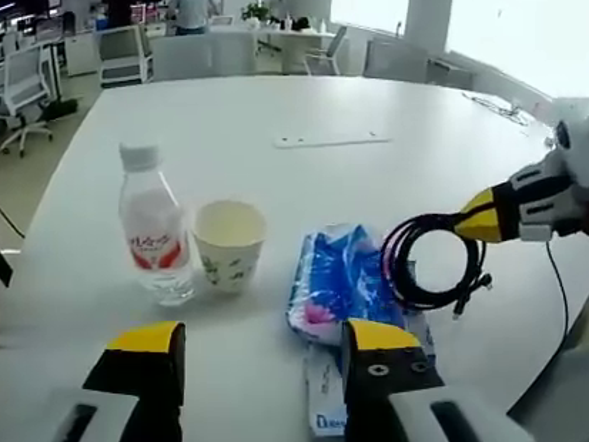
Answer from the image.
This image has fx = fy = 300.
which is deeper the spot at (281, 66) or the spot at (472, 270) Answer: In terms of distance to the camera, between the spot at (281, 66) and the spot at (472, 270) the larger belongs to the spot at (281, 66).
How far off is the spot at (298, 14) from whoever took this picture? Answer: Along the camera's viewing axis, the spot at (298, 14) is 471.5 centimetres out.
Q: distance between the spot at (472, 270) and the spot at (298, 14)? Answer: A straight line from the spot at (472, 270) to the spot at (298, 14) would be 592.2 centimetres long.
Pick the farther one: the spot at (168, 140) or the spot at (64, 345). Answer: As for the spot at (168, 140) and the spot at (64, 345), the farther away is the spot at (168, 140).
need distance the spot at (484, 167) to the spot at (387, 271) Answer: From the spot at (484, 167) to the spot at (387, 271) it is 56.0 centimetres.
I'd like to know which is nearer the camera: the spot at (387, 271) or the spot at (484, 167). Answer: When the spot at (387, 271) and the spot at (484, 167) are compared by distance to the camera, the closer is the spot at (387, 271).
